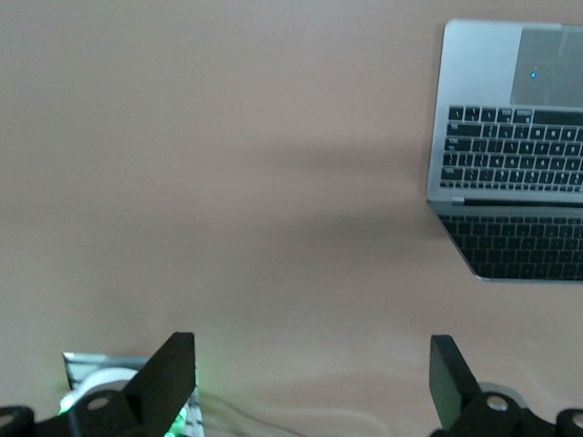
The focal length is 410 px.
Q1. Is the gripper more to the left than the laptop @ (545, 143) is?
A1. yes

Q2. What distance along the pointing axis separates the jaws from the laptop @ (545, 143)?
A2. 0.33 metres

